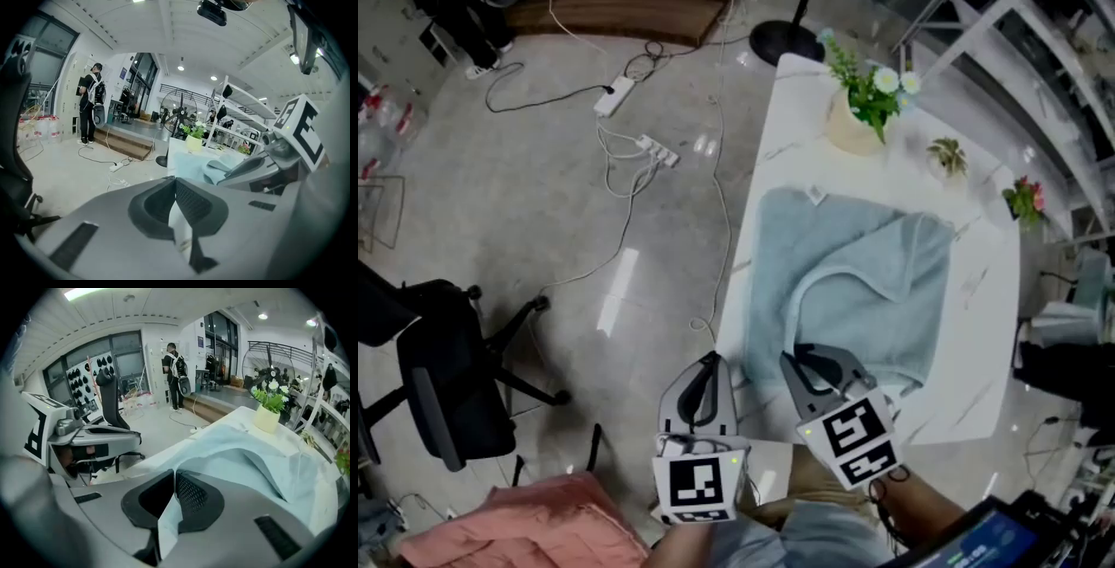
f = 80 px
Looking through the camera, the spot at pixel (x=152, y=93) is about 5.82 m away.
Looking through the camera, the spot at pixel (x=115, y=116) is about 2.80 m away.
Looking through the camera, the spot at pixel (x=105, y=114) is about 2.00 m away.
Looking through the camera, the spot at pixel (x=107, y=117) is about 2.14 m away.
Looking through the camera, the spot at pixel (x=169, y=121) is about 1.38 m away.
